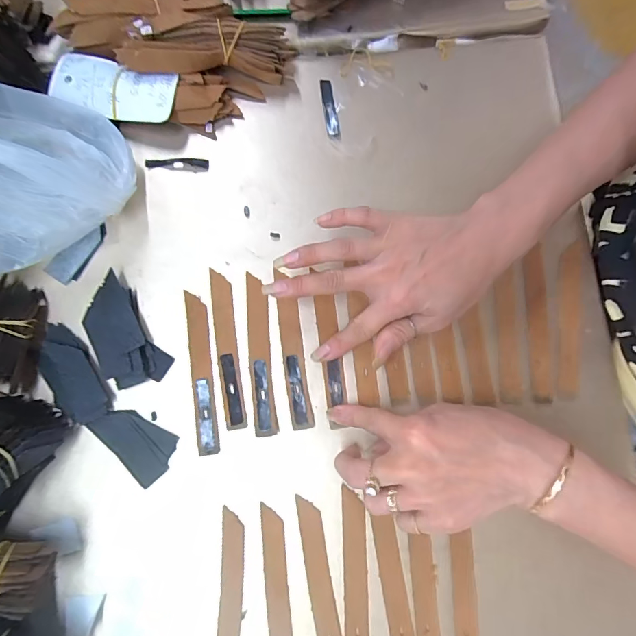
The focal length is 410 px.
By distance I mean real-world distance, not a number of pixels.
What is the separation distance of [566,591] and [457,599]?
75mm

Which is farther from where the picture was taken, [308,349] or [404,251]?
[308,349]

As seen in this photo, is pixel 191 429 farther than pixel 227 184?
No

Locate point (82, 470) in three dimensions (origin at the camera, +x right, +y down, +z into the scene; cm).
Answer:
(-17.7, 11.5, 30.9)

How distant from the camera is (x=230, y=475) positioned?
31.0 centimetres

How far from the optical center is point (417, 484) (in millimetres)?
252

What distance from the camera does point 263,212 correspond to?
34.8 cm

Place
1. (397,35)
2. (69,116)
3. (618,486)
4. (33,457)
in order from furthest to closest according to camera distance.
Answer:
(397,35) > (69,116) > (33,457) > (618,486)

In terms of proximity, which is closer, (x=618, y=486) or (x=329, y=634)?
(x=618, y=486)

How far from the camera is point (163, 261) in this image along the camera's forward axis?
338 millimetres

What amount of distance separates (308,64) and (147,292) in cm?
25.0

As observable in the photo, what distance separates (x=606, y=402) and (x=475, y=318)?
119 millimetres

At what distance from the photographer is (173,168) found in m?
0.352

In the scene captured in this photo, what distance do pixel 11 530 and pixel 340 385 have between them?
263 mm

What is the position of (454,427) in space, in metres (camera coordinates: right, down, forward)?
(0.085, 0.068, 0.256)

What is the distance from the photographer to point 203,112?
348 mm

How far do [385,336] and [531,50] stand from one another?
30.1 centimetres

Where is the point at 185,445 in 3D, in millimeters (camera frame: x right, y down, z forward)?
(-101, 97, 313)

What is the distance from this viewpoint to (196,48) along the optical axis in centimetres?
33.6

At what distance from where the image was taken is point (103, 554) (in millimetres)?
300

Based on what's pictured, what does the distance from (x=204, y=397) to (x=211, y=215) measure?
150mm

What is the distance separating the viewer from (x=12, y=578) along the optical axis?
25.0 centimetres

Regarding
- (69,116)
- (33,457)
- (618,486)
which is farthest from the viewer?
(69,116)
